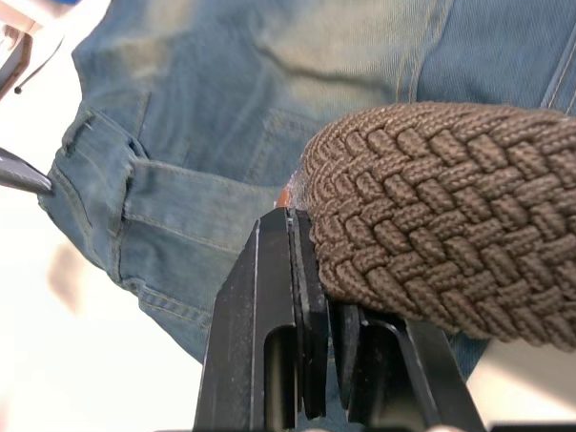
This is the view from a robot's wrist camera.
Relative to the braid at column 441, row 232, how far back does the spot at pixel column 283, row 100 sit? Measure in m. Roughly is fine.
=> ~0.20 m
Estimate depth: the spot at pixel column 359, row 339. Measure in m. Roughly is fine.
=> ~0.06 m
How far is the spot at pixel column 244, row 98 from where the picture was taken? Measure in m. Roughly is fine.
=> ~0.28 m
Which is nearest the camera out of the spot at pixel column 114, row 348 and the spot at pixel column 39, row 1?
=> The spot at pixel column 114, row 348
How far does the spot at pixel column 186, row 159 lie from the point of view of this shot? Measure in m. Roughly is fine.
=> ~0.29 m
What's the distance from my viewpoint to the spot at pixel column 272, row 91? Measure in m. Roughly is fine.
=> ~0.27 m
